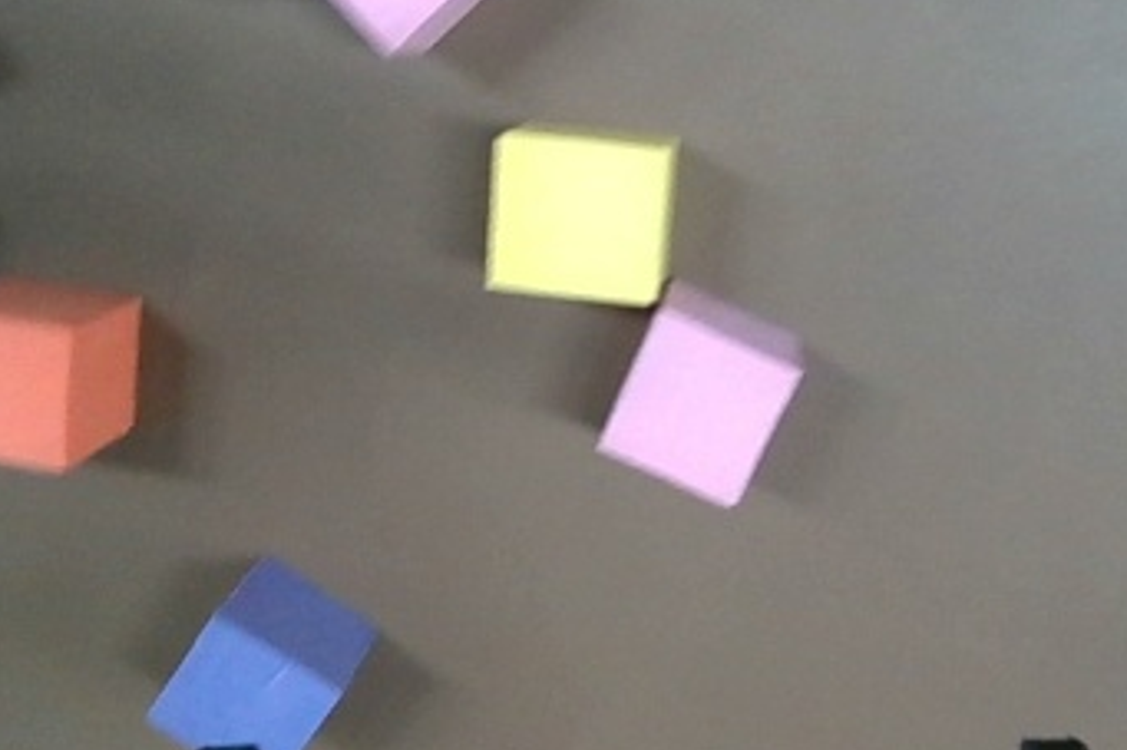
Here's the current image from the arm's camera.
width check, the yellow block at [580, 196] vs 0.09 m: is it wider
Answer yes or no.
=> No.
